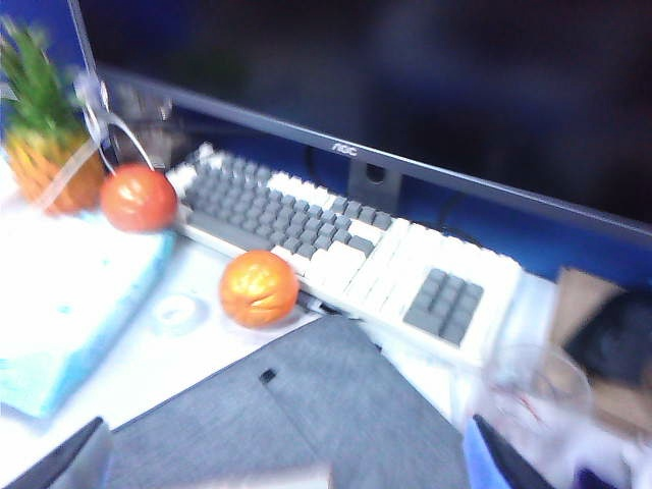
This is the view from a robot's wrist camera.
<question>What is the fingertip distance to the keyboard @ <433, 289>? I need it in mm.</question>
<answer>390 millimeters</answer>
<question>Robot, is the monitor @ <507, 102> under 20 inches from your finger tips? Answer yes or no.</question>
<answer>Yes</answer>
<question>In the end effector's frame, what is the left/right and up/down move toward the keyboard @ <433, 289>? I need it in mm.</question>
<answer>Right 105 millimeters and down 204 millimeters</answer>
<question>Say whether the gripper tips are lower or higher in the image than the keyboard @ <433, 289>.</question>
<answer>Lower</answer>
